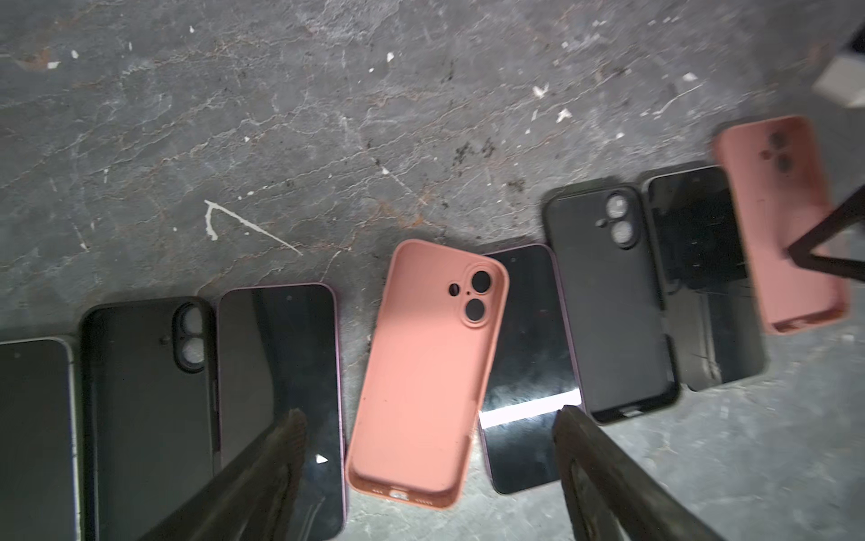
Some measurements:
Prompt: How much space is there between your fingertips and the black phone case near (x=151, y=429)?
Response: 19.3 cm

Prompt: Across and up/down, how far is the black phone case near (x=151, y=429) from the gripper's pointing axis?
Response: left 16.7 cm, down 7.9 cm

